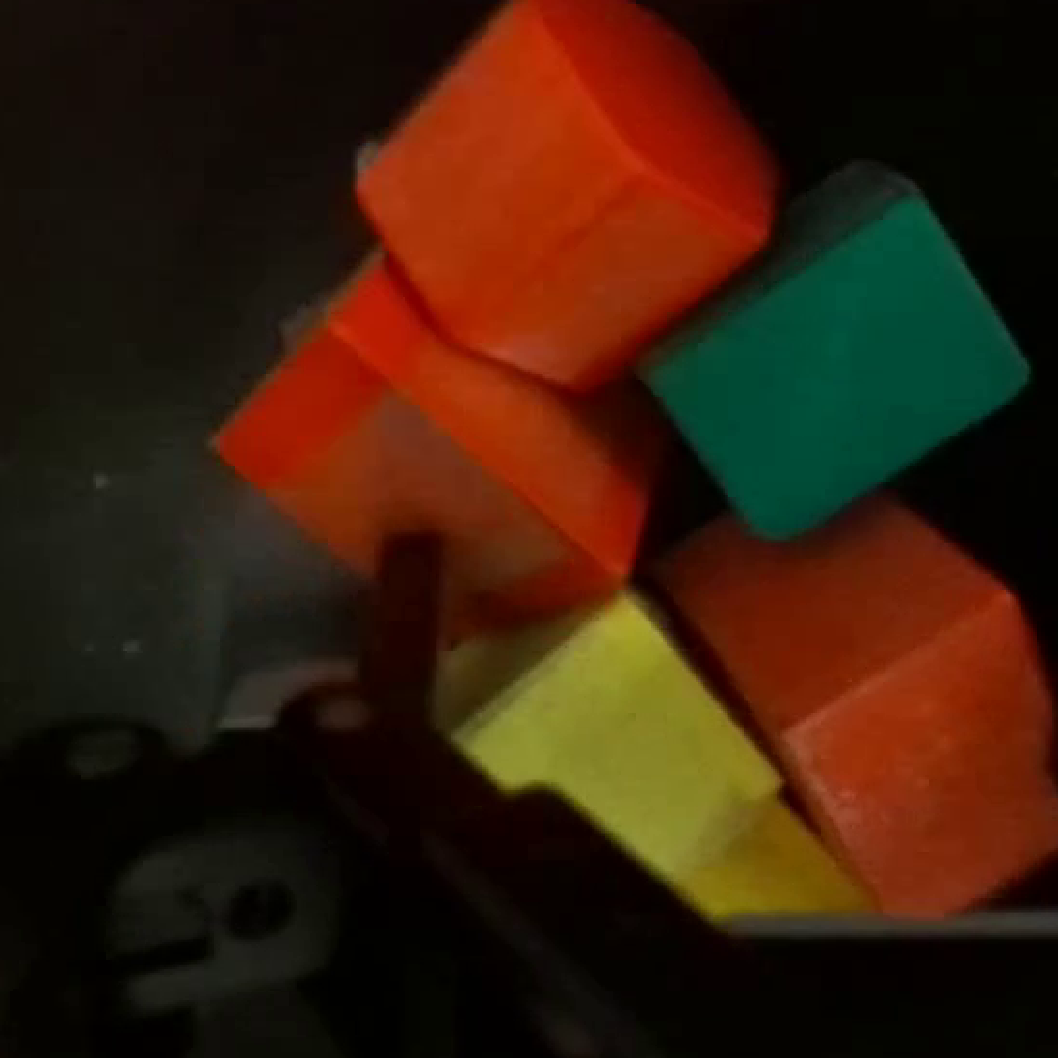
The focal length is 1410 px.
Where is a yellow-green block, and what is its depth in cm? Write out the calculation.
Position in the image: (577, 706)
Opposite edges: (516, 632), (704, 864)
Size in pixels = √((704 − 516)² + (864 − 632)²) = 299 px
Physical size ≈ 3.3 cm
Depth = focal length × physical size ÷ size in pixels = 1410 × 3.3 ÷ 299 = 15.6 cm
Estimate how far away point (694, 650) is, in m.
0.167
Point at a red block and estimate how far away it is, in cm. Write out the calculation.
Position in the image: (868, 642)
Opposite edges: (779, 757), (1016, 602)
Size in pixels = √((1016 − 779)² + (757 − 602)²) = 283 px
Physical size ≈ 3.0 cm
Depth = focal length × physical size ÷ size in pixels = 1410 × 3.0 ÷ 283 = 14.9 cm
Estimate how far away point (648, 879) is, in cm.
9.1
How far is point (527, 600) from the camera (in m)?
0.156
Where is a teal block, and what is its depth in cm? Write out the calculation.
Position in the image: (833, 369)
Opposite edges: (695, 448), (962, 258)
Size in pixels = √((962 − 695)² + (448 − 258)²) = 328 px
Physical size ≈ 3.3 cm
Depth = focal length × physical size ÷ size in pixels = 1410 × 3.3 ÷ 328 = 14.2 cm
